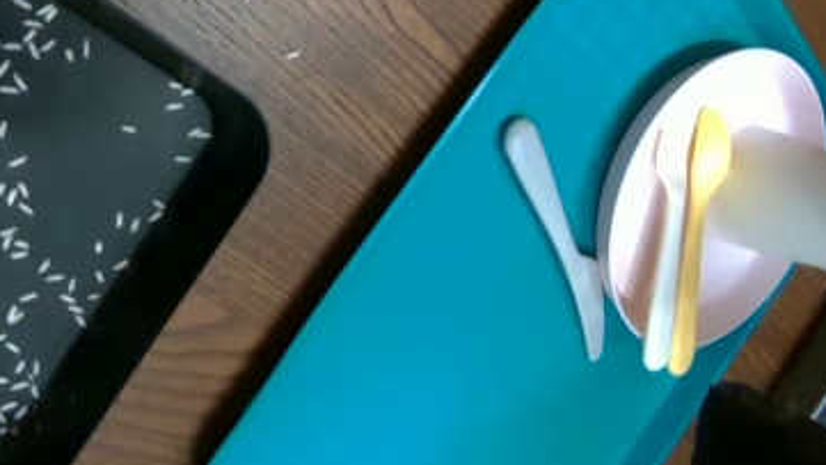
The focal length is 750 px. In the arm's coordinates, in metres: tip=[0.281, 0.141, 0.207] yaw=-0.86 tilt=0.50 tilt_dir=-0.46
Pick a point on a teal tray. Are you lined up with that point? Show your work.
Teal tray: at (438, 436)
Where the gripper would land: (89, 94)
Gap right in the image ≈ 0.169 m
Gap up in the image ≈ -0.206 m
Image right, in the arm's axes = (cos(yaw), sin(yaw)) = (cos(-0.86), sin(-0.86)) = (0.652, -0.758)
Image up, in the arm's axes = (-sin(yaw), cos(yaw)) = (0.758, 0.652)
Move = gap right × image right + gap up × image up = 0.169 × (0.652, -0.758) + (-0.206) × (0.758, 0.652) = (-0.046, -0.262) m
Goal = tip + move = (0.281, 0.141) + (-0.046, -0.262) = (0.235, -0.121) m
Length of the move = √((-0.046)² + (-0.262)²) = 0.266 m
Lined up (within 0.02 m)? 0.266 ≥ 0.02, so no
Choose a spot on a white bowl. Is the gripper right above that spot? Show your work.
White bowl: at (751, 83)
Where the gripper would land: (89, 94)
Gap right in the image ≈ 0.367 m
Gap up in the image ≈ -0.021 m
Image right, in the arm's axes = (cos(yaw), sin(yaw)) = (cos(-0.86), sin(-0.86)) = (0.652, -0.758)
Image up, in the arm's axes = (-sin(yaw), cos(yaw)) = (0.758, 0.652)
Move = gap right × image right + gap up × image up = 0.367 × (0.652, -0.758) + (-0.021) × (0.758, 0.652) = (0.223, -0.292) m
Goal = tip + move = (0.281, 0.141) + (0.223, -0.292) = (0.504, -0.151) m
Length of the move = √(0.223² + (-0.292)²) = 0.367 m
Lined up (within 0.02 m)? 0.367 ≥ 0.02, so no
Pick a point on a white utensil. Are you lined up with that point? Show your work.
White utensil: at (522, 140)
Where the gripper would land: (89, 94)
Gap right in the image ≈ 0.202 m
Gap up in the image ≈ -0.038 m
Image right, in the arm's axes = (cos(yaw), sin(yaw)) = (cos(-0.86), sin(-0.86)) = (0.652, -0.758)
Image up, in the arm's axes = (-sin(yaw), cos(yaw)) = (0.758, 0.652)
Move = gap right × image right + gap up × image up = 0.202 × (0.652, -0.758) + (-0.038) × (0.758, 0.652) = (0.103, -0.178) m
Goal = tip + move = (0.281, 0.141) + (0.103, -0.178) = (0.384, -0.037) m
Length of the move = √(0.103² + (-0.178)²) = 0.206 m
Lined up (within 0.02 m)? 0.206 ≥ 0.02, so no
